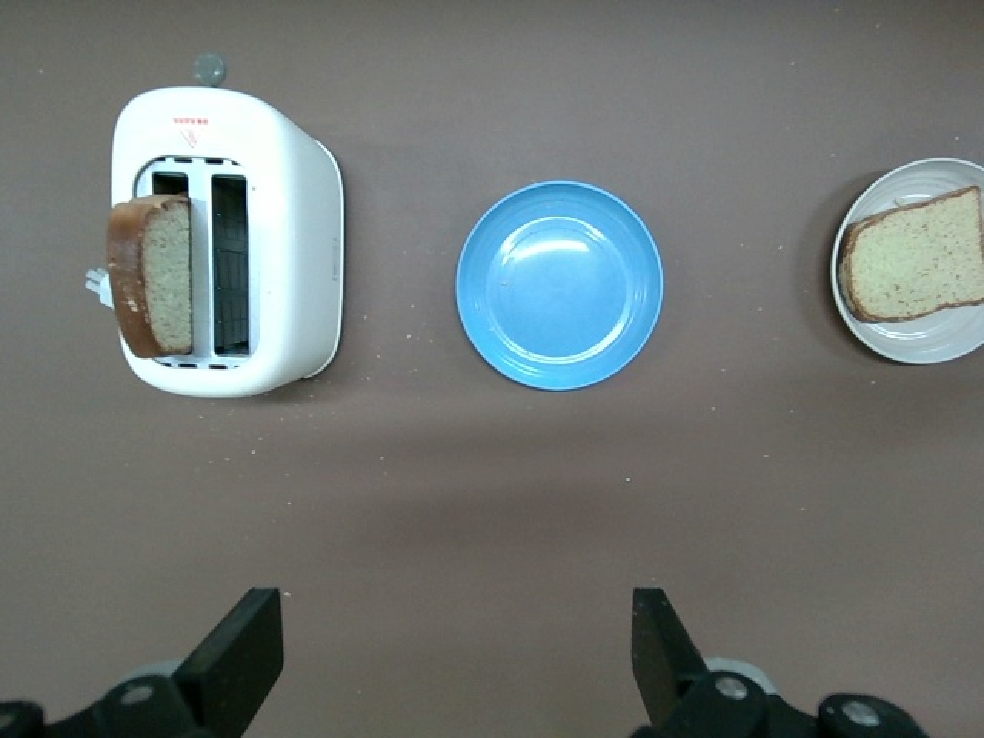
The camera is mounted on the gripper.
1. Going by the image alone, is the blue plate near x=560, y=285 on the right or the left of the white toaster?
Right.
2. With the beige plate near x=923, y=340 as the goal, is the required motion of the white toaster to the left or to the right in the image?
Right.
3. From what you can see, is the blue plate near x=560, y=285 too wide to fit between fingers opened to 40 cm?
Nope.
